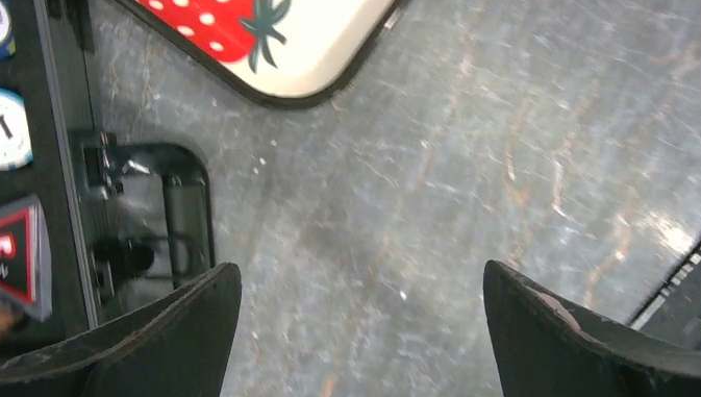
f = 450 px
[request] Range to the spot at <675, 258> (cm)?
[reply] It's about 32.3 centimetres away.
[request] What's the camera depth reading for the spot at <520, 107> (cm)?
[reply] Maybe 29.1 centimetres.
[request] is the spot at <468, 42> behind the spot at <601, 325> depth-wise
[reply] yes
